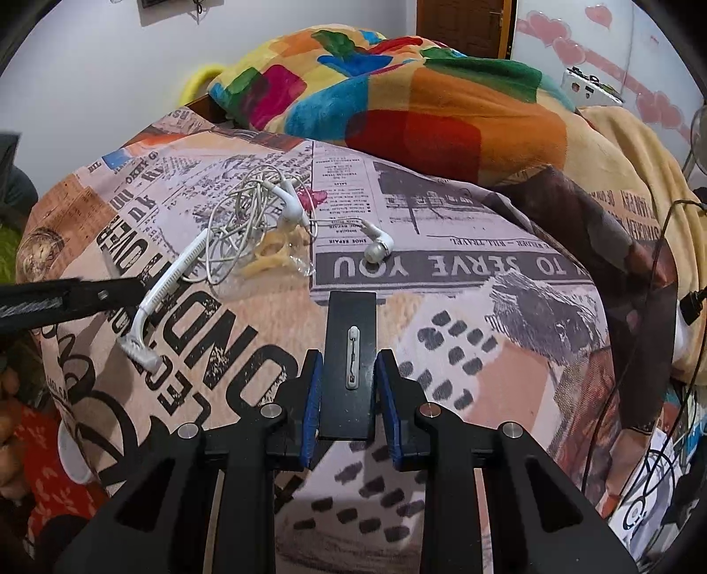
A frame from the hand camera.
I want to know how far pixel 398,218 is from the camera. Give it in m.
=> Maybe 0.182 meters.
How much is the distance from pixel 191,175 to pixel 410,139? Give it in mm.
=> Looks like 250 millimeters.
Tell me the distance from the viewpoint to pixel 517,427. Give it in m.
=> Roughly 0.064 meters from the viewpoint.
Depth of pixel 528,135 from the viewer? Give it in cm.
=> Pixel 528,135 sits about 19.6 centimeters away.
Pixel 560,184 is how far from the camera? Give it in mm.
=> The depth is 171 millimeters.
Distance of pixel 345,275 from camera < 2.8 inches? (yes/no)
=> no
